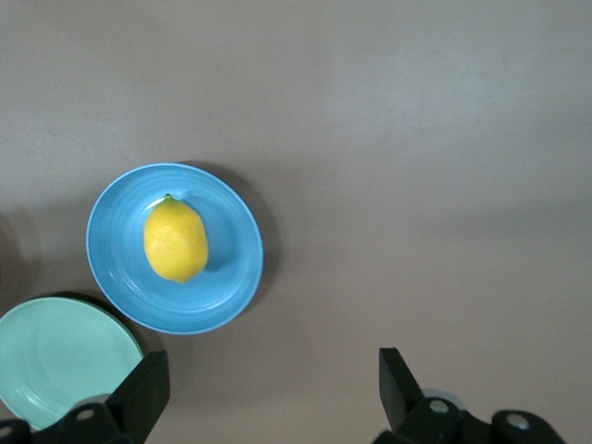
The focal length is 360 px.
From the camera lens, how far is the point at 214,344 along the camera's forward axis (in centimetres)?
44.1

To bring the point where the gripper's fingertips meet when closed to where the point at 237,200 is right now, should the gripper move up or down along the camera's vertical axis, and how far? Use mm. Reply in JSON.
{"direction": "up", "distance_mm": 84}

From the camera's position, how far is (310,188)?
15.34 inches

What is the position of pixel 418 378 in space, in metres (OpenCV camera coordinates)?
(0.147, 0.190, 0.435)

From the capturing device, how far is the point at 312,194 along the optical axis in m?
0.391

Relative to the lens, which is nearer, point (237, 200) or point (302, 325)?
point (237, 200)

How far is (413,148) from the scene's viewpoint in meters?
0.373

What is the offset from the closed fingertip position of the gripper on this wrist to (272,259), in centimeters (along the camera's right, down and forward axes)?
(-1.9, -1.9, 24.7)

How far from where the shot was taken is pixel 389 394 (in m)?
0.132

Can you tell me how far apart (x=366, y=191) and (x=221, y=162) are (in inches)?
6.32

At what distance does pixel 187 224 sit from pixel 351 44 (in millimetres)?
241

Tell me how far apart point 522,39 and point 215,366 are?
493mm

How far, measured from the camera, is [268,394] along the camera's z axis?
1.485 feet

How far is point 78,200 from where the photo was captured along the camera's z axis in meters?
0.406

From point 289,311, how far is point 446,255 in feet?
0.625

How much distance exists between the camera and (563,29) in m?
0.340

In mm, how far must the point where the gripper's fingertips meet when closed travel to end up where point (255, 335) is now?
284

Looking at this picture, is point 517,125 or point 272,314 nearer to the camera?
point 517,125

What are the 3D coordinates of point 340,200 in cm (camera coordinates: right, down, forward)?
(4.6, -2.5, 39.1)

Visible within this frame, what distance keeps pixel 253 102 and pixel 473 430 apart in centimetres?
34.2

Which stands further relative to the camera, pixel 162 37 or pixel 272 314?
pixel 272 314

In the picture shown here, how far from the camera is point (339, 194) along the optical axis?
389mm

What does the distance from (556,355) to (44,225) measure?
24.42 inches

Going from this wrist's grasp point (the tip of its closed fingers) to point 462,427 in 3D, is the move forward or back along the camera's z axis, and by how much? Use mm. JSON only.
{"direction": "back", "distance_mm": 66}

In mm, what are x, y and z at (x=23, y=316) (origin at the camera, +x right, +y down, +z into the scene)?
(-332, 113, 428)
